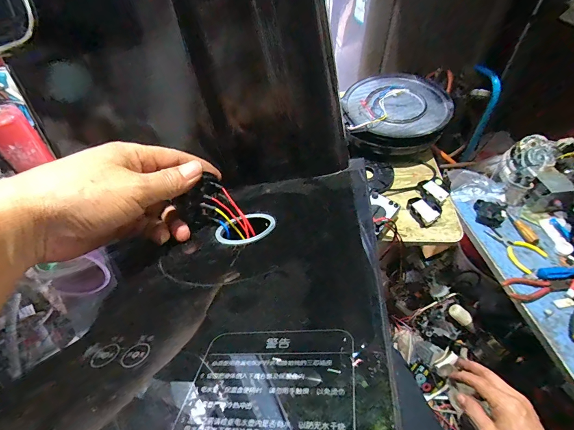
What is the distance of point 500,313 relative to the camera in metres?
0.903

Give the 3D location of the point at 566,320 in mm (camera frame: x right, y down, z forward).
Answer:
(549, 208, 623)

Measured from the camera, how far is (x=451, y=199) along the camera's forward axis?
0.805 m

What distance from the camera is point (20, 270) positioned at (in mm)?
194

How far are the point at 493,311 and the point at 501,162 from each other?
0.541 metres

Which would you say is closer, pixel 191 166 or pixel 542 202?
pixel 191 166

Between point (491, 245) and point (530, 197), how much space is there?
188mm

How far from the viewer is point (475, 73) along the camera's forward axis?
1.010 meters

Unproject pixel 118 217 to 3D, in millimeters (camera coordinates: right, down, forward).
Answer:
(-117, 2, 221)

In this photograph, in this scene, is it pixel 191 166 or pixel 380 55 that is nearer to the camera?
pixel 191 166

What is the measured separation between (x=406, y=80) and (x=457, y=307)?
2.289 ft

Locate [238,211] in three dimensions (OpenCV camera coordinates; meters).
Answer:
(-0.044, -0.003, 0.289)

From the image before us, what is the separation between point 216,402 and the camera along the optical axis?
0.456 feet

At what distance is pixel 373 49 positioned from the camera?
3.496 feet

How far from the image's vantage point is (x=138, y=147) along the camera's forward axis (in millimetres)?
257

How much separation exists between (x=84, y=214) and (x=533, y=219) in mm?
927

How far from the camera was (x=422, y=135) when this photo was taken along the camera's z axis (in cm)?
89.0

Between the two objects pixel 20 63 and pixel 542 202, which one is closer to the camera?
pixel 542 202

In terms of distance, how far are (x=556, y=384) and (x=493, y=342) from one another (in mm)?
151

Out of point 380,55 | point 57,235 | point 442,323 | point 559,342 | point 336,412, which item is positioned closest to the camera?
point 336,412

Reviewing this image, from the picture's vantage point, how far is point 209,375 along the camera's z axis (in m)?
0.152

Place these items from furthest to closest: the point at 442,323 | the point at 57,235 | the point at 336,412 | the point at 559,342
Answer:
the point at 442,323, the point at 559,342, the point at 57,235, the point at 336,412

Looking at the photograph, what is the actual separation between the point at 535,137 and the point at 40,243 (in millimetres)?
1364
